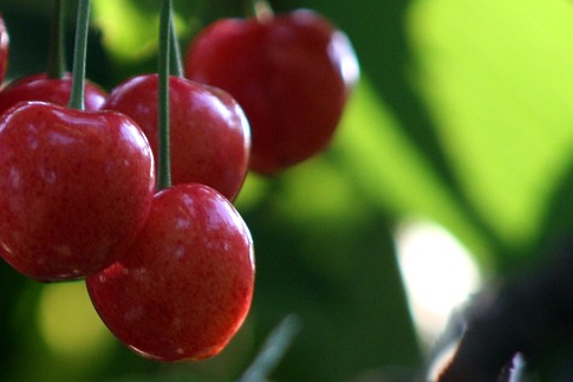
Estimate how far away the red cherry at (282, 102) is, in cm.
70.6
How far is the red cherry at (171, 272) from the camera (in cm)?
64.9
